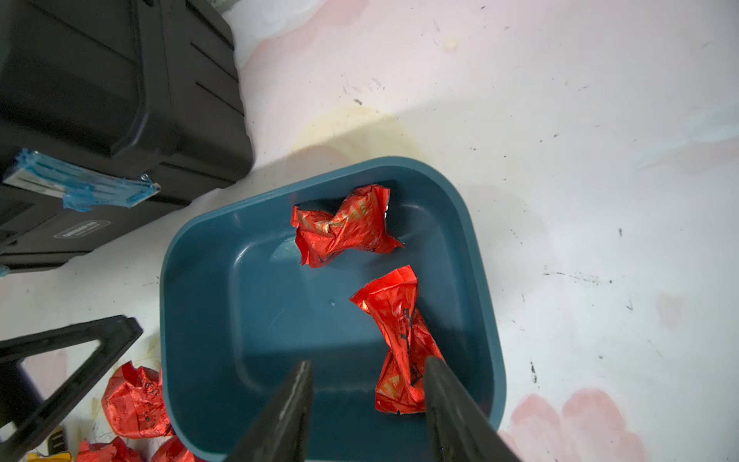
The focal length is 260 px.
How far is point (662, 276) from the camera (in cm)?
16.2
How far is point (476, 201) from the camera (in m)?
0.202
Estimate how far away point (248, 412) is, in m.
0.225
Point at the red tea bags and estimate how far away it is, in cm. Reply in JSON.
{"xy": [347, 226], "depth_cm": 17.6}
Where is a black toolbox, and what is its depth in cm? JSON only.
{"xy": [119, 100], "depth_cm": 15.9}
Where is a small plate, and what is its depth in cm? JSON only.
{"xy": [81, 229], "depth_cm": 27.8}
